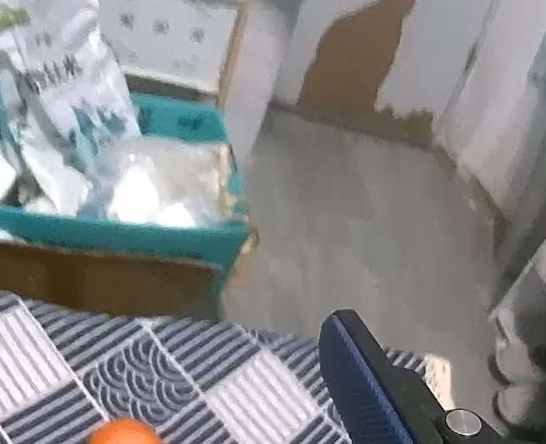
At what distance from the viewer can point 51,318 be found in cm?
38.1

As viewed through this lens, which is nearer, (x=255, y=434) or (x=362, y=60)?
(x=255, y=434)

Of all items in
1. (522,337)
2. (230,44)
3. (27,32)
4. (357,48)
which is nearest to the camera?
(27,32)

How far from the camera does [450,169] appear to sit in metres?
1.84

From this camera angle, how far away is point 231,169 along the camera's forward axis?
0.57m

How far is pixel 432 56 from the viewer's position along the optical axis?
1713 mm

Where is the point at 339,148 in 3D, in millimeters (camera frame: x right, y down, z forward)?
(225, -239, 1694)

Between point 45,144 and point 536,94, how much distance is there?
1.54 meters

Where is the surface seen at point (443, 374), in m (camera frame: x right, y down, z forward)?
(0.176, 0.151, 0.480)

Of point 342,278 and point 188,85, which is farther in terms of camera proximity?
point 342,278

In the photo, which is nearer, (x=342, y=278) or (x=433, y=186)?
(x=342, y=278)

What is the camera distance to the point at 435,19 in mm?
1623

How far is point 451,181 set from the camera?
1787 mm

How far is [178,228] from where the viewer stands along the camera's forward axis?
571mm

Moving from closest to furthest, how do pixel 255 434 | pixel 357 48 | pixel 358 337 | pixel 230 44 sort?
pixel 358 337 → pixel 255 434 → pixel 230 44 → pixel 357 48

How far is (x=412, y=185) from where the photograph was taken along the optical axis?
65.52 inches

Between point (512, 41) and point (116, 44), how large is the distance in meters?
1.43

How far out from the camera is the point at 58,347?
0.37 m

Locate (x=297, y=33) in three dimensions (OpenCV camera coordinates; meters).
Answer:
(0.096, -0.607, 1.604)

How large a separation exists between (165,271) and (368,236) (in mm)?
856

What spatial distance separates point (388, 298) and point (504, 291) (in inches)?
17.55

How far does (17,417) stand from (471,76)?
5.983ft

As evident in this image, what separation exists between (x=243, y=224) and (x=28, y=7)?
0.36 meters
